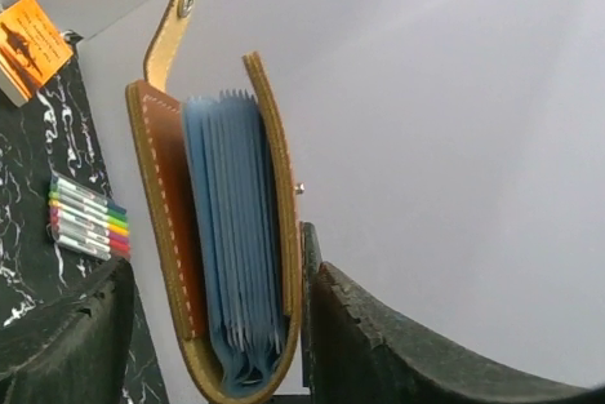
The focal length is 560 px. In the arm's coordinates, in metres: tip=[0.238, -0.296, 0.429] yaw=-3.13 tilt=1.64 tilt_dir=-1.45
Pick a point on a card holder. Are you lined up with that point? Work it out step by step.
Card holder: at (271, 275)
Spot straight below the gripper: left of the picture
Gap right in the picture: about -0.015 m (as if seen from straight overhead; perspective puts the point's pixel right of the landing spot)
Gap up in the picture: about -0.022 m
Picture right, in the arm's axes = (cos(yaw), sin(yaw)) = (cos(-3.13), sin(-3.13)) = (-1.000, -0.012)
Picture up, in the arm's axes = (-sin(yaw), cos(yaw)) = (0.012, -1.000)
Move = gap right * picture right + gap up * picture up = -0.015 * (-1.000, -0.012) + (-0.022) * (0.012, -1.000) = (0.015, 0.022) m
Goal = tip + move = (0.238, -0.296) + (0.015, 0.022) = (0.253, -0.274) m
Distance to move = sqrt(0.015^2 + 0.022^2) = 0.027 m
Lined up (within 0.02 m)? 0.027 >= 0.02, so no
